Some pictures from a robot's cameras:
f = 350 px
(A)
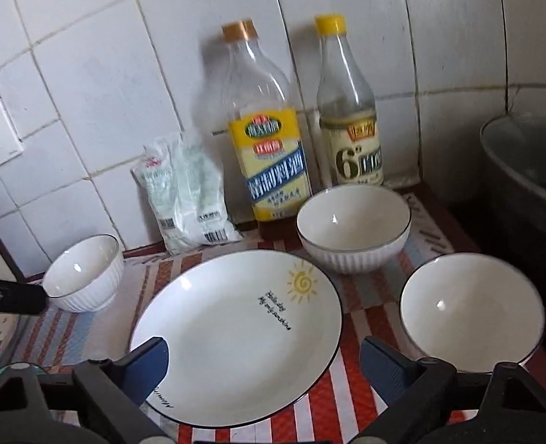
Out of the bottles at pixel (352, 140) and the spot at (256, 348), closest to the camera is the spot at (256, 348).
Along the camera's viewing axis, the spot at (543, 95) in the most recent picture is 15 inches out.
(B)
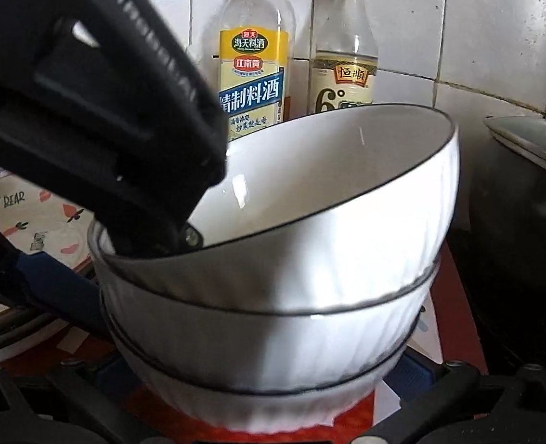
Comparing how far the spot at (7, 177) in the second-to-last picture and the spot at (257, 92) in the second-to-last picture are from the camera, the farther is the spot at (7, 177) in the second-to-last picture.
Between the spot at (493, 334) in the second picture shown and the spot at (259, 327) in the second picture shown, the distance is 9 inches.
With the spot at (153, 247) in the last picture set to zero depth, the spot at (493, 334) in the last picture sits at 5 inches.
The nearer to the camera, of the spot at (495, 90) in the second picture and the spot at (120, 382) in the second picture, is the spot at (120, 382) in the second picture.
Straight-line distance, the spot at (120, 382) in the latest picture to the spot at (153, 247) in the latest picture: 2 inches.
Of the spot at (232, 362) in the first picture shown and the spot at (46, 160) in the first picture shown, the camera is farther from the spot at (46, 160) in the first picture shown.
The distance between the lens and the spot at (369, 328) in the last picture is 3 inches.
